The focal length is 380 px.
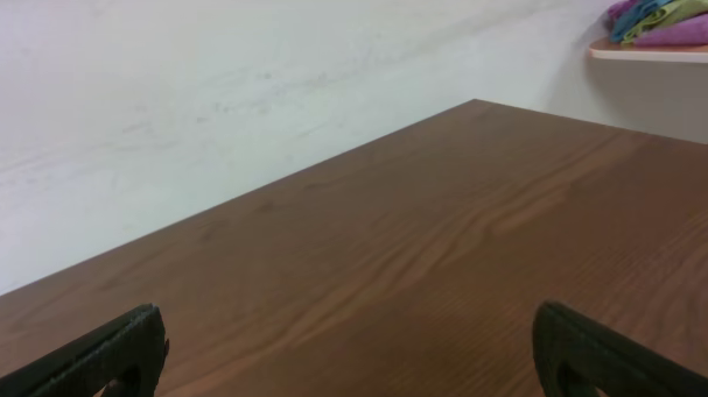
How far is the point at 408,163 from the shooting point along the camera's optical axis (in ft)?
1.896

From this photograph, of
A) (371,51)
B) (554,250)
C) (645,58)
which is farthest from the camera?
(645,58)

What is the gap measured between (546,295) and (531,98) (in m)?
0.649

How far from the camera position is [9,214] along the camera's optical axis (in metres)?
0.518

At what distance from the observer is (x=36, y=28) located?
0.464 meters

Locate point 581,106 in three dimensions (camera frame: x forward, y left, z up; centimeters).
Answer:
(91.0, -54.2, 22.0)

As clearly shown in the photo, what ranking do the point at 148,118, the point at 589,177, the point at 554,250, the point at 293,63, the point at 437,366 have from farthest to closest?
the point at 293,63 > the point at 148,118 > the point at 589,177 > the point at 554,250 > the point at 437,366

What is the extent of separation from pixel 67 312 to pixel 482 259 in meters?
0.482

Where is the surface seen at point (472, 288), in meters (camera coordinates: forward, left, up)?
(0.336, -0.104, -0.079)

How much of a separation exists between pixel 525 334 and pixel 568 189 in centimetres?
21.3

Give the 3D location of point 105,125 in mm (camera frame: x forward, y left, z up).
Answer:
(530, 358, 106)

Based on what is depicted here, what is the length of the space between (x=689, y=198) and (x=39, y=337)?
0.700 meters

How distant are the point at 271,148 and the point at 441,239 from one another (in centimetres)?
35.7

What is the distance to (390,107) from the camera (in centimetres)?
70.7

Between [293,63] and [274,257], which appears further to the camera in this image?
[293,63]

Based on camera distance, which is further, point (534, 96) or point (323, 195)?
point (534, 96)

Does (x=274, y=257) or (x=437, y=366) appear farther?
(x=274, y=257)

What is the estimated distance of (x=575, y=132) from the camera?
0.543 m

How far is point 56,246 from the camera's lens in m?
0.555

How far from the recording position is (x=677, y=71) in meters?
0.967

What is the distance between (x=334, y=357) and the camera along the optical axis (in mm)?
306

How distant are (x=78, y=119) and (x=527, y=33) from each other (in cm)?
81.9

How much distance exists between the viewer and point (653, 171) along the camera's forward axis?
1.377ft
